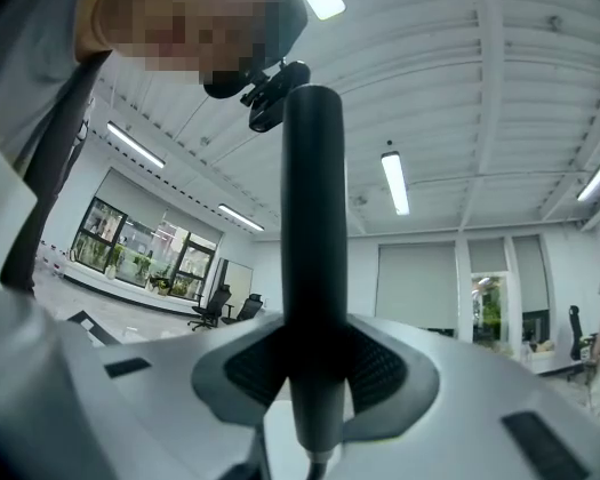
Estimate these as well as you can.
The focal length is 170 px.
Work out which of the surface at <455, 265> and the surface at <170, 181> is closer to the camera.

the surface at <455, 265>

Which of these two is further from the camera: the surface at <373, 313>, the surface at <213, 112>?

the surface at <373, 313>

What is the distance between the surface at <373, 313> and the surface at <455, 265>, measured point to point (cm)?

about 183 centimeters

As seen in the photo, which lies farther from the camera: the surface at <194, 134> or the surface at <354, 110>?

the surface at <194, 134>

